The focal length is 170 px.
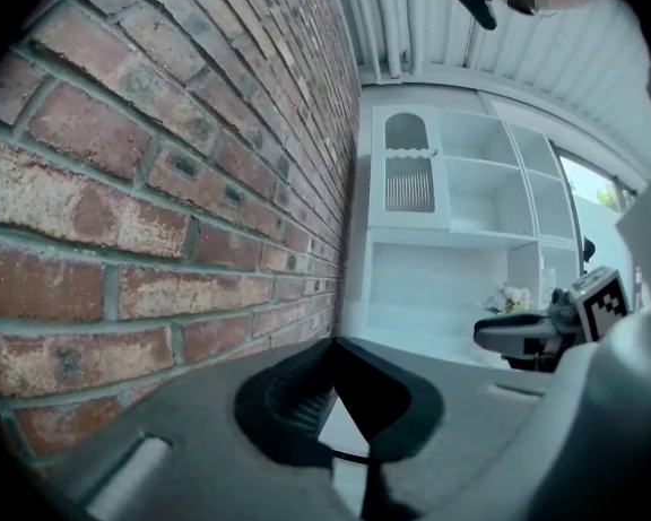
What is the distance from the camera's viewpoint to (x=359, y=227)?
0.922 m

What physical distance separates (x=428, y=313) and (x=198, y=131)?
993 millimetres

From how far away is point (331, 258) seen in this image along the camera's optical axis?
0.652 meters

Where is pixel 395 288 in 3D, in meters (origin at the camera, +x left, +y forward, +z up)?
(-0.353, 0.824, -0.146)

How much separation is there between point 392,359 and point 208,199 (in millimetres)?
228

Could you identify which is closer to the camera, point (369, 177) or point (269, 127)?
point (269, 127)

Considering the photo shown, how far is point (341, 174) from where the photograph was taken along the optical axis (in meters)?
0.692

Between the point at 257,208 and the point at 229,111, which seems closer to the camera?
the point at 229,111

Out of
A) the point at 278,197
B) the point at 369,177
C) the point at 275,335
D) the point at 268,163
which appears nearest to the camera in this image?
the point at 268,163

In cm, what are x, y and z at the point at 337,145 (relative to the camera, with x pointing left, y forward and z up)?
(-4.3, 59.0, 45.3)

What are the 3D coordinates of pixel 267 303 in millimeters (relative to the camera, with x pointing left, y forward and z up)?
(106, 298, -78)

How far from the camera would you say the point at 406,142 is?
1.928ft

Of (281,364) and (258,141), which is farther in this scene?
(258,141)

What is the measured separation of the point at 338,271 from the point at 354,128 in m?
0.868

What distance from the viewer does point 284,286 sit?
0.348 meters

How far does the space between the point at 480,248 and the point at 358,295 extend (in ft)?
2.165

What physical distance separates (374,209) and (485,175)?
1.905 ft

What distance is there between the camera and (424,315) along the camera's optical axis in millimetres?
762

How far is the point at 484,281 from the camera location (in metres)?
0.669

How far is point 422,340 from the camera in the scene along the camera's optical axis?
688 mm

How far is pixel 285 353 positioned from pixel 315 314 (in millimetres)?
466

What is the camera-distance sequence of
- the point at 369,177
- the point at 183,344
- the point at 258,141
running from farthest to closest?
the point at 369,177 > the point at 258,141 > the point at 183,344

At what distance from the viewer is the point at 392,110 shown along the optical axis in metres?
0.618
